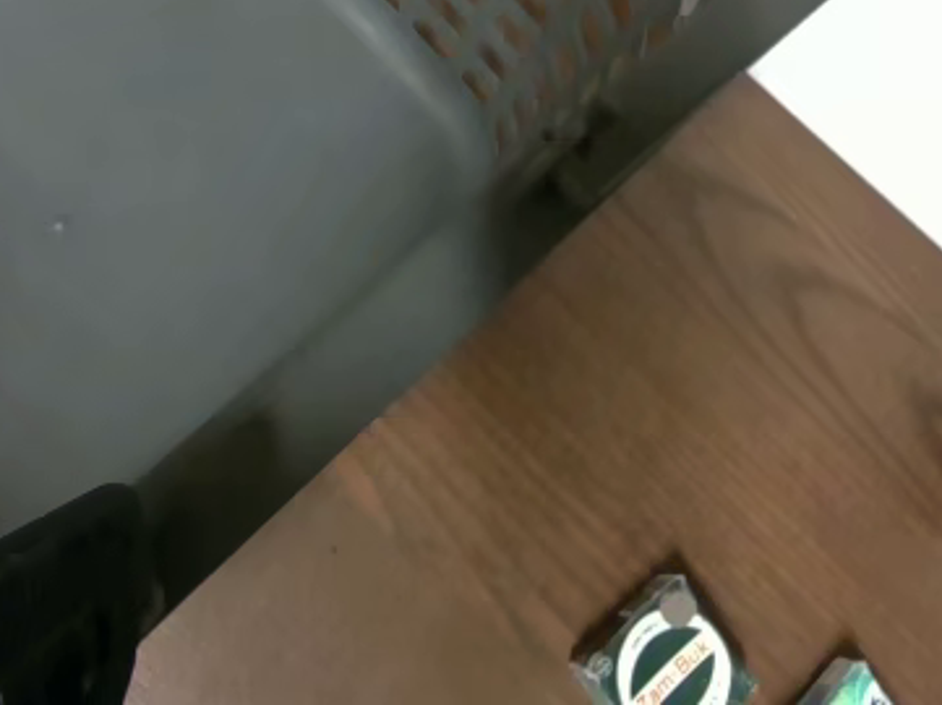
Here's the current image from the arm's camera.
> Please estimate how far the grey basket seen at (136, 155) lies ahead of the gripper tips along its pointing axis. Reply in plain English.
Depth-wise, along the approach, the grey basket seen at (136, 155) lies in front of the fingers by 0.272m.
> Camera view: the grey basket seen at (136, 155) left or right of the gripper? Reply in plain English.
In the photo, the grey basket seen at (136, 155) is found to the left of the gripper.
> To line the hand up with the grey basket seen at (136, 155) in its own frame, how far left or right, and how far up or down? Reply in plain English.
The alignment correction needed for the grey basket seen at (136, 155) in the tool frame is 0.179m left and 0.057m down.
